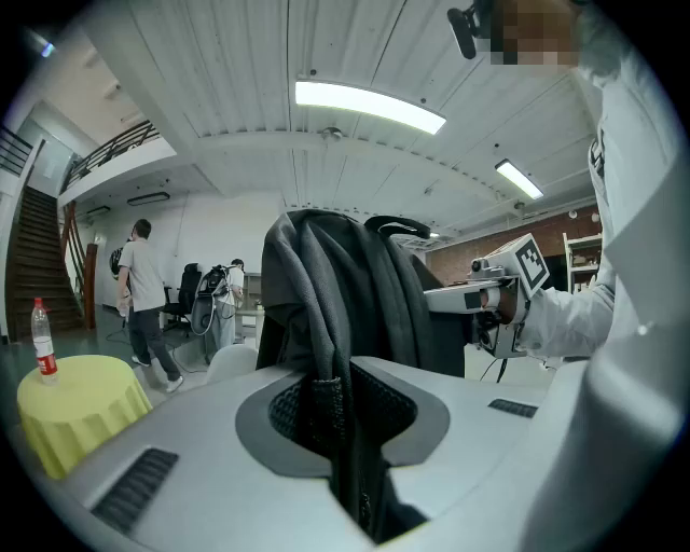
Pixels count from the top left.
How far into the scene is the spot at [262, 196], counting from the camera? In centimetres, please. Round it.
264
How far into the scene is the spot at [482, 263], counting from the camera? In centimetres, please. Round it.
19
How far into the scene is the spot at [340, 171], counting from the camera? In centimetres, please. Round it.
229
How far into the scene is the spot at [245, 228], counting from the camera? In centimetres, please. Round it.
255
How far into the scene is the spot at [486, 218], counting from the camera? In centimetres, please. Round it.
325
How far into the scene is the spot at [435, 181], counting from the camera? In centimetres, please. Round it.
230
